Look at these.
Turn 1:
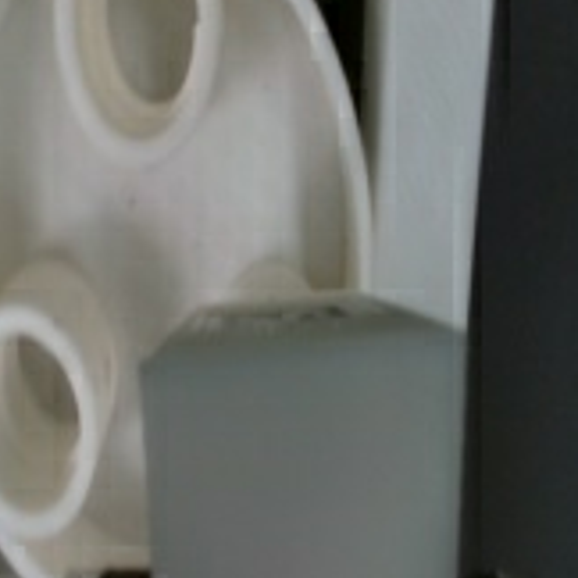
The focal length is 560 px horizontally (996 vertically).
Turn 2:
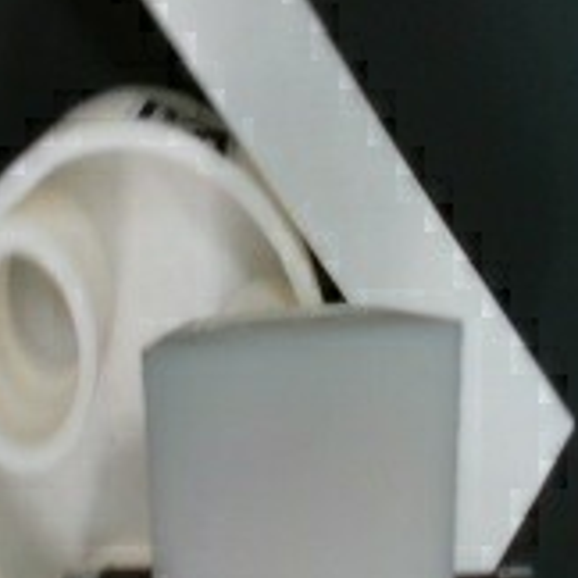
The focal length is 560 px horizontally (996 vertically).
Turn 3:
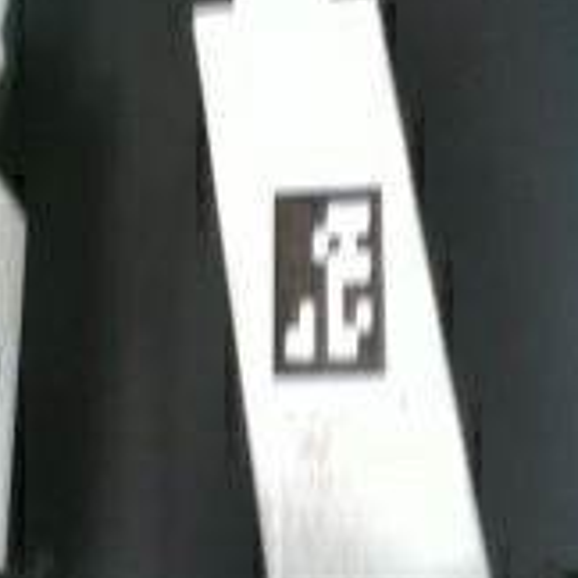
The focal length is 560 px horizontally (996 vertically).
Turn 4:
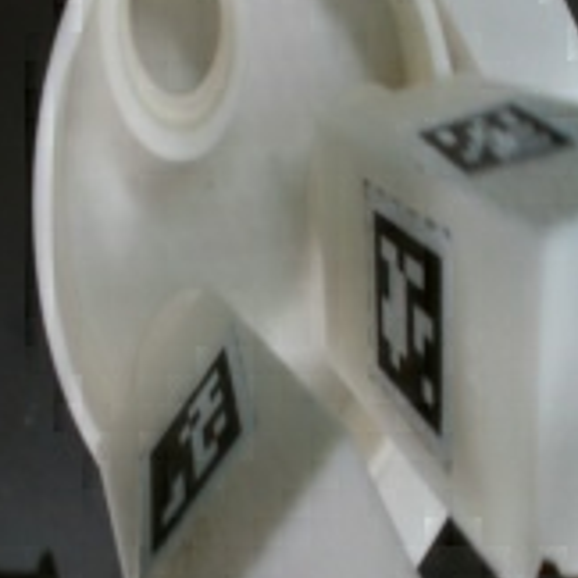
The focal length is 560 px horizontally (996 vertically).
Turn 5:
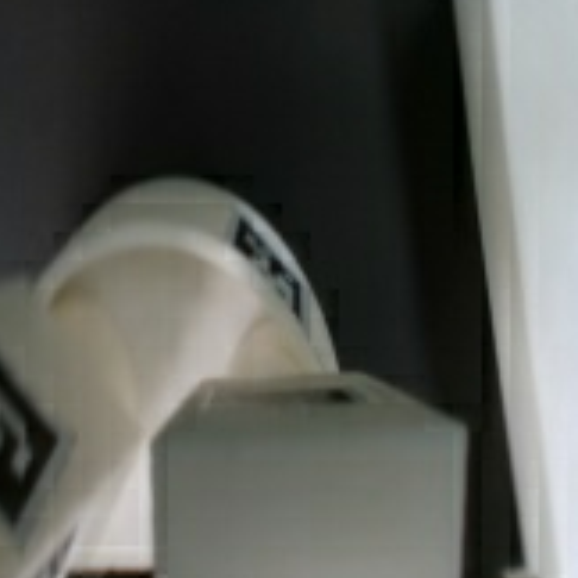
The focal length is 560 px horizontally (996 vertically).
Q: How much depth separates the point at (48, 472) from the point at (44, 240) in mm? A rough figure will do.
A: The point at (44, 240) is farther by 56mm.
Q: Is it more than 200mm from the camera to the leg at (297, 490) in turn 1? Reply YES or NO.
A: NO
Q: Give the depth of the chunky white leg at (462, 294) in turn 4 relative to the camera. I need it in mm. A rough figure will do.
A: It's 95mm away.
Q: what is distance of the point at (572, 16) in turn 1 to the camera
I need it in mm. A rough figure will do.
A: It's about 144mm away.
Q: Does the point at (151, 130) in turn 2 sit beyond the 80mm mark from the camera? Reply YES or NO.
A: YES
